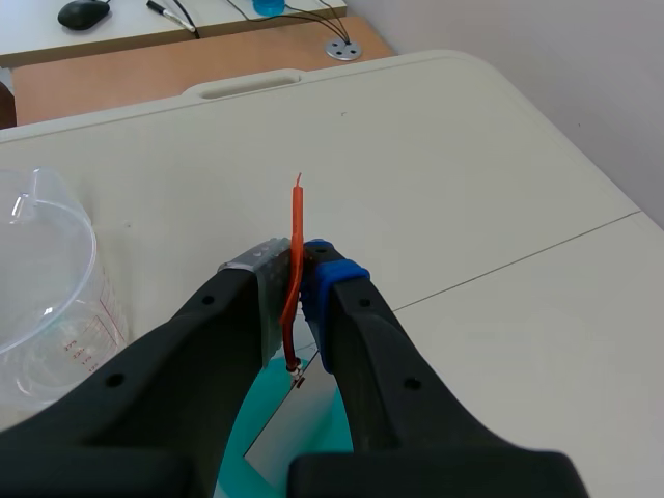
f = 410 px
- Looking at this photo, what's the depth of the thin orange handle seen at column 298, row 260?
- 12.2 cm
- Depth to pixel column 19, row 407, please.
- 22.5 cm
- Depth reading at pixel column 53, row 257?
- 24.4 cm
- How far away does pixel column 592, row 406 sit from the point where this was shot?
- 26.0 cm
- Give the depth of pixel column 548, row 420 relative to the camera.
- 25.3 cm
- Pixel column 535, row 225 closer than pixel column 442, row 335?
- No
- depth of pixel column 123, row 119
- 35.3 cm
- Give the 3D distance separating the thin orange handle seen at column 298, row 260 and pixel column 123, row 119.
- 31.3 cm
